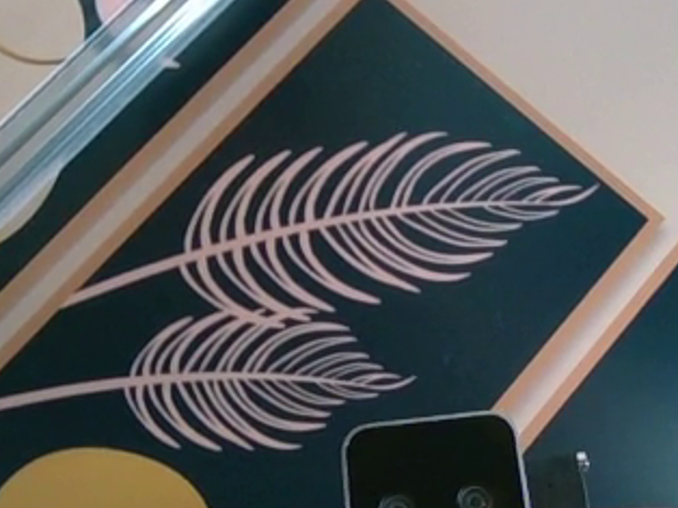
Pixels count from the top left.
Say the depth of the point at (221, 368). Use metres.
=> About 0.686 m
From this vantage point, how far off is the point at (111, 321)? Use metres.
=> About 0.699 m
Is the point at (385, 122) less than 0.3 m from the camera?
=> No
Depth to the point at (562, 132), please. Use metres.
=> About 0.717 m
Quick one: depth of the point at (657, 171)? Use metres.
=> About 0.704 m
